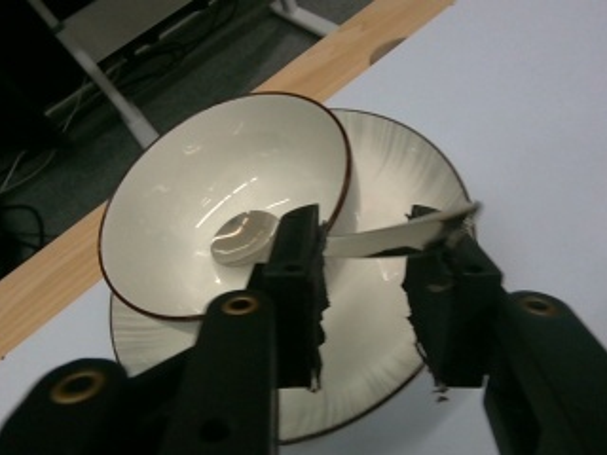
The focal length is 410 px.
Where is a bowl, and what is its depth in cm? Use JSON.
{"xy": [257, 154], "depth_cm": 21.3}
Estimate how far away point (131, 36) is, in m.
1.416
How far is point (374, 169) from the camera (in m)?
0.228
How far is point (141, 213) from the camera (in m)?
0.194
